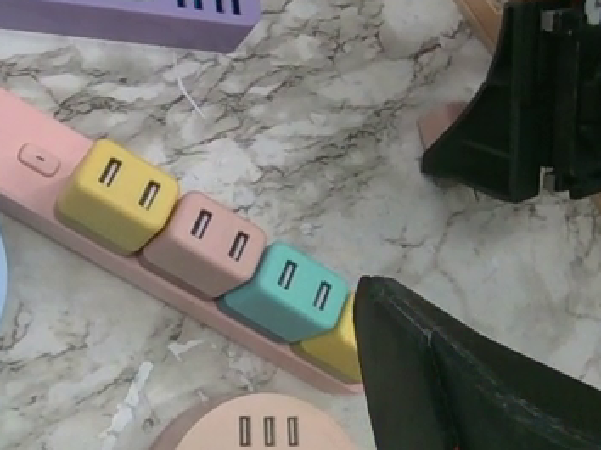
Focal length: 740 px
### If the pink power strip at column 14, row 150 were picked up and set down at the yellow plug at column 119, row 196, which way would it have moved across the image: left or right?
right

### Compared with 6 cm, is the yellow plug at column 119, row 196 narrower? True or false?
true

